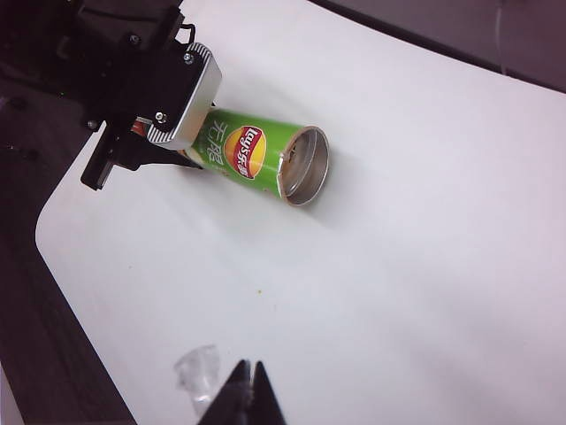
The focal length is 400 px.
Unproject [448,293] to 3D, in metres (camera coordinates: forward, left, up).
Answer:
(0.298, -0.119, -0.061)

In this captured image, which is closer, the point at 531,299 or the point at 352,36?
the point at 531,299

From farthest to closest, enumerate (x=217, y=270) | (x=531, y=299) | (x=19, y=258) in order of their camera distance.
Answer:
(x=19, y=258), (x=217, y=270), (x=531, y=299)

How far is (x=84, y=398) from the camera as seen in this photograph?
4.330 ft

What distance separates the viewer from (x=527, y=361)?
26.4 centimetres

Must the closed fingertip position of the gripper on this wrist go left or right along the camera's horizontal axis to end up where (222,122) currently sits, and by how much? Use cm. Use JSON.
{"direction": "left", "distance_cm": 4.8}

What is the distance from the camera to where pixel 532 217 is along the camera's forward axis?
288 millimetres

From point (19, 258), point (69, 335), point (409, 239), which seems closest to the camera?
point (409, 239)

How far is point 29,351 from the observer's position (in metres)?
1.516

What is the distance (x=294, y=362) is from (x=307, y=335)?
25 mm

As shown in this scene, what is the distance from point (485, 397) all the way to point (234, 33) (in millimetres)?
451

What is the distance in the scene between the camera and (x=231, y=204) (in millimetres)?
416

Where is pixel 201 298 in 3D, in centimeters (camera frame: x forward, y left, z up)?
(39.7, 8.6, -8.6)

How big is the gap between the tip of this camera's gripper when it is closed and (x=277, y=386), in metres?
0.263

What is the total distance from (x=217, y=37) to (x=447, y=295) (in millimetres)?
402

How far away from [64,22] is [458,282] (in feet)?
1.088

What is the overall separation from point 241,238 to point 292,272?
6.7 centimetres

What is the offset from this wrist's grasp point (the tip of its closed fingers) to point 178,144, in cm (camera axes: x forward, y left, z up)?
(18.5, 6.8, 8.3)

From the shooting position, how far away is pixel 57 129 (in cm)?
189.2

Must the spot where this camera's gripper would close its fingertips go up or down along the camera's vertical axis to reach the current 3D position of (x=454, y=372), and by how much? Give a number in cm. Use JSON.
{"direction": "down", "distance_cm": 7.5}

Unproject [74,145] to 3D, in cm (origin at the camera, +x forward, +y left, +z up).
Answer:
(178.5, 94.2, 28.9)

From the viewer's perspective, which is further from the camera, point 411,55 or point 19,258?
point 19,258

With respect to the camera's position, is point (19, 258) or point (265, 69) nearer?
point (265, 69)

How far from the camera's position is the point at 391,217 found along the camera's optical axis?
335mm

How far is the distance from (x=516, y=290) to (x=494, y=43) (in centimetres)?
79.4

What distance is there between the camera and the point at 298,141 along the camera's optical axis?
323 mm

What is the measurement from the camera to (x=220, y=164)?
351 millimetres
